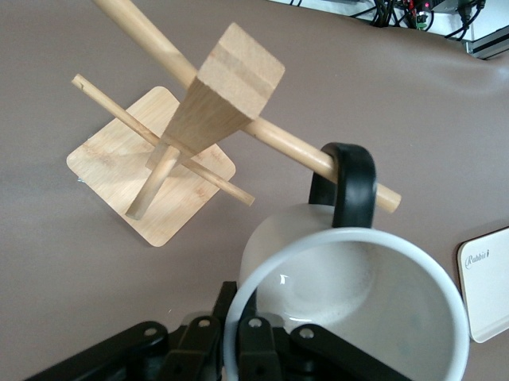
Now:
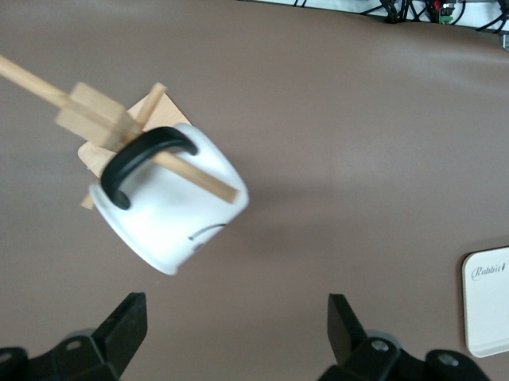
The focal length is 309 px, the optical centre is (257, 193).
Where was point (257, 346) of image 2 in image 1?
hidden
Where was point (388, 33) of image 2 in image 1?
[377, 36]
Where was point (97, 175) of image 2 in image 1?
[92, 188]
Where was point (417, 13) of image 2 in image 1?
[398, 19]
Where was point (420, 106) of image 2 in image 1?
[409, 106]
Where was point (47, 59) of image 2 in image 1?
[20, 49]
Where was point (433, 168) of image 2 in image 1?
[425, 164]
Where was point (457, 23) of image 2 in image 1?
[429, 30]
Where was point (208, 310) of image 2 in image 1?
hidden
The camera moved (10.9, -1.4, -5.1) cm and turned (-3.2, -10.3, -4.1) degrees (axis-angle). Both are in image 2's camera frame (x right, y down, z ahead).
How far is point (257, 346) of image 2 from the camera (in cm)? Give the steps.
In image 1: hidden, so can't triangulate
Depth: about 53.8 cm
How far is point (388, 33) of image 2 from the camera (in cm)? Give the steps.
In image 1: (377, 36)
Lens distortion: small
With the camera's turn undone = (377, 36) rotated by (3.2, 10.3, 4.1) degrees = (465, 9)
Disparity in x = 465 - 388 = 77 px
Pixels from centre = 465 - 257 = 208 px
Depth = (focal length * move right - pixels from centre * move ahead) / disparity = (309 * 10.9 - 208 * (-5.1)) / 77 = (3368.1 - (-1060.8)) / 77 = 4428.9 / 77 = 57.5 cm
